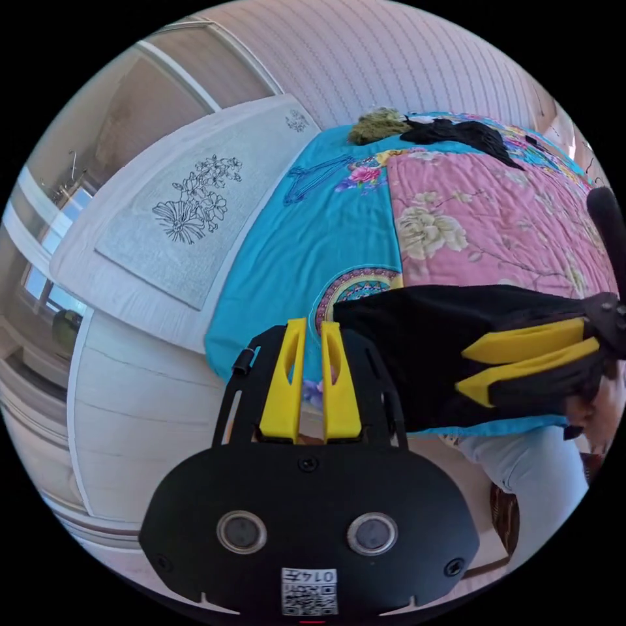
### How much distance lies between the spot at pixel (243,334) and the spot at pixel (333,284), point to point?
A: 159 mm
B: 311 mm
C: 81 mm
B

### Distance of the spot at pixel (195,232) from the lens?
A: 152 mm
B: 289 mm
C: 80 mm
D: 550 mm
D

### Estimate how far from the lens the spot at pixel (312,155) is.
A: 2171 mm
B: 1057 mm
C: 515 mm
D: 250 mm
B

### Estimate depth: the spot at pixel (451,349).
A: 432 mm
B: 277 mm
B

